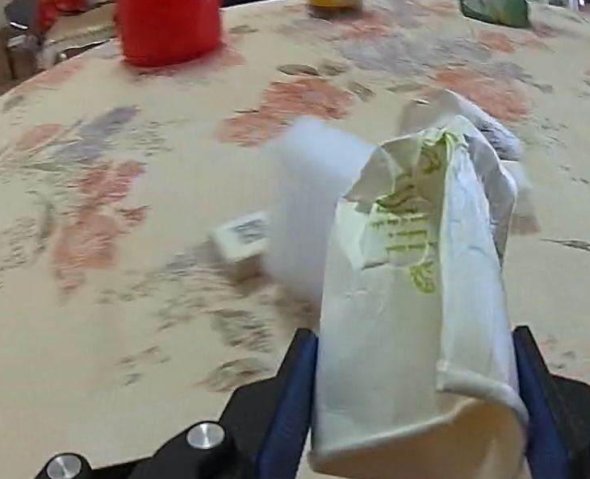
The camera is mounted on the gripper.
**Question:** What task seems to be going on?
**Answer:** Picking up litter from a table

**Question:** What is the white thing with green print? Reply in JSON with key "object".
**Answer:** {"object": "crumpled paper cup"}

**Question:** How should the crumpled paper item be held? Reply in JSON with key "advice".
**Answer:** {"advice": "Grip it gently but firmly from both sides, as thin paper crushes easily."}

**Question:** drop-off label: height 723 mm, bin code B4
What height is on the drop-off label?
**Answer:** The drop-off label gives a height of 723 mm.

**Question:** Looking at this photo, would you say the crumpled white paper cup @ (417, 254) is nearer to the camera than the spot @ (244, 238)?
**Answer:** Yep

